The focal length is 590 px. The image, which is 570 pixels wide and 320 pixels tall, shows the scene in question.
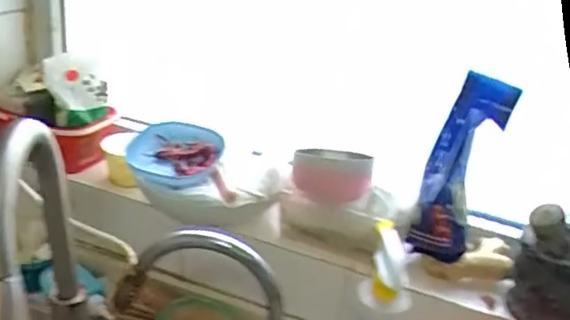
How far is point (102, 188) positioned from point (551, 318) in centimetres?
66.1

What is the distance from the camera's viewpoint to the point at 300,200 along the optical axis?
807mm

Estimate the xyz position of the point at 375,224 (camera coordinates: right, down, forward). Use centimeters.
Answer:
(11.4, 8.1, 74.6)

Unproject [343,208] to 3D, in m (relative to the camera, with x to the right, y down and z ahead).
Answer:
(0.078, 0.066, 0.790)

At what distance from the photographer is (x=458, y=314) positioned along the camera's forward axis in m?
0.769

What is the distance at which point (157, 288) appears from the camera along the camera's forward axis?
0.869 metres

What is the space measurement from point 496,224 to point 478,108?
172mm

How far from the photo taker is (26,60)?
107.8cm

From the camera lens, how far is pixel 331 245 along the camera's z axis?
79.8 cm

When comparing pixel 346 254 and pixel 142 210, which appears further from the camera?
pixel 142 210

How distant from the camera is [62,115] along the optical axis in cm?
92.5

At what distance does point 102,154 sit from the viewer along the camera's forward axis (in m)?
0.929

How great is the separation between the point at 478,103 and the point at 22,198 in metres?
0.704

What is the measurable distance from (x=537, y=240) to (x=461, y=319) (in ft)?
0.485

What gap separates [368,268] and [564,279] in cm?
23.3

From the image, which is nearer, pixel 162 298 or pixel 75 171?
pixel 162 298

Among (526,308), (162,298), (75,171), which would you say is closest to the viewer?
(526,308)

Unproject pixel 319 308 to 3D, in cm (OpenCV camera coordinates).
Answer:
(4.7, 20.3, 80.4)

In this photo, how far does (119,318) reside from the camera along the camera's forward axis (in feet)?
2.776

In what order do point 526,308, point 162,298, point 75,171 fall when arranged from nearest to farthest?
point 526,308, point 162,298, point 75,171

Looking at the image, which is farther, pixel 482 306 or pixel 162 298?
pixel 162 298

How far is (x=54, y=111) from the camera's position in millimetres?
919

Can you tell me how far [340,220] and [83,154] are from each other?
0.418 meters
